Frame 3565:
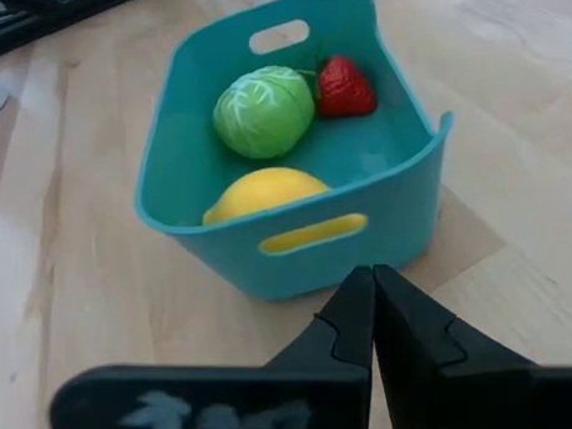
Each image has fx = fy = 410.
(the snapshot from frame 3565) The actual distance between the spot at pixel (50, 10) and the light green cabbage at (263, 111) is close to 18.9 inches.
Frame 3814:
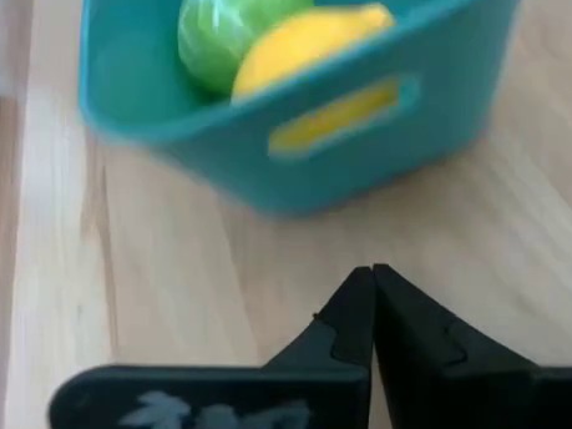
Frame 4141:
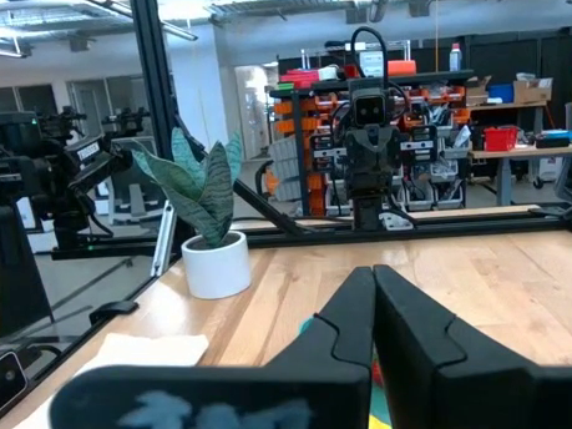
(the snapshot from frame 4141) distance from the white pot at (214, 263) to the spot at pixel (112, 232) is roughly 16.5 inches
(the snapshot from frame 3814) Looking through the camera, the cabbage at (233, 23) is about 4.8 inches away.
